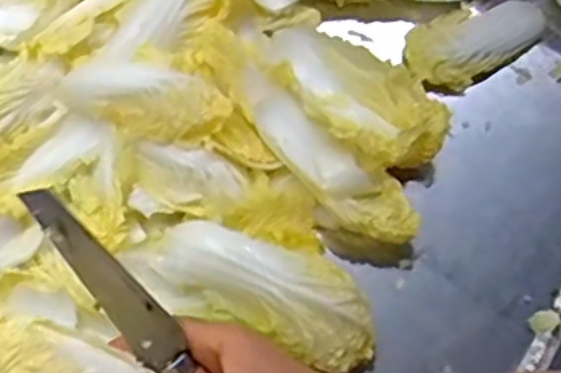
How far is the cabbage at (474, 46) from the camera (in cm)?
58.3
